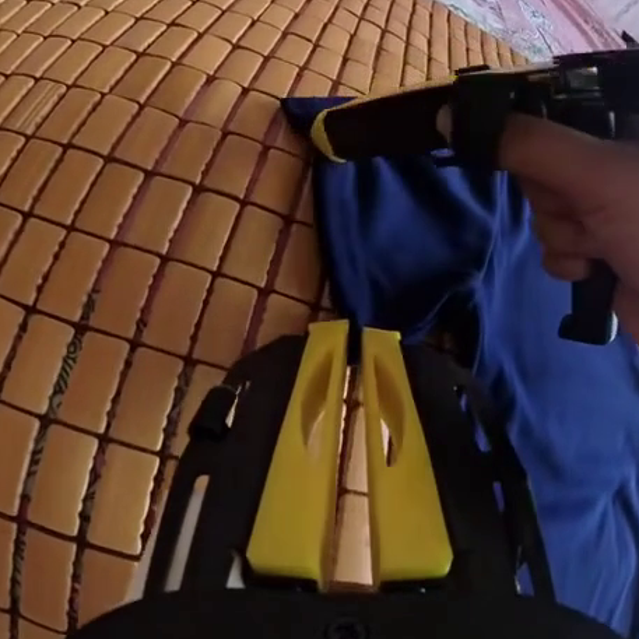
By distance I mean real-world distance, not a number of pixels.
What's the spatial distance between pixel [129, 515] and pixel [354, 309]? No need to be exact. Close to 17 centimetres.
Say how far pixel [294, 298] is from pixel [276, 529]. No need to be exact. Roughly 17 centimetres.
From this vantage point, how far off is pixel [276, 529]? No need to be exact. 7 centimetres from the camera.
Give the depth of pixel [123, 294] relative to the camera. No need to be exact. 20 centimetres from the camera.
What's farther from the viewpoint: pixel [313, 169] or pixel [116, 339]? The more distant is pixel [313, 169].
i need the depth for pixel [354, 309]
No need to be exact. It's roughly 24 centimetres from the lens.
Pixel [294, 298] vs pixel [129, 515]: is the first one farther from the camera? yes
